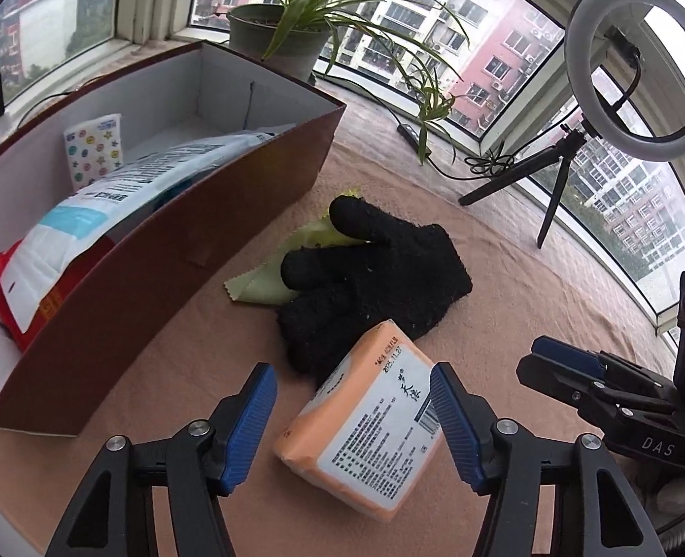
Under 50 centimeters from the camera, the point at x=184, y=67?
Yes

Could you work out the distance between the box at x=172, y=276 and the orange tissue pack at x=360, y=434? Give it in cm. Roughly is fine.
Best guess: 14 centimeters.

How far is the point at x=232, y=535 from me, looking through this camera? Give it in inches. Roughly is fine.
Around 5 inches.

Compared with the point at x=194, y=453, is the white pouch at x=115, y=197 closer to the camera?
No

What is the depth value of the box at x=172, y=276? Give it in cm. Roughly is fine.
Estimated at 16 centimeters.

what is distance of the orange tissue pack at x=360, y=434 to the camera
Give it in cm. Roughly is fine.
Depth: 15 centimeters.

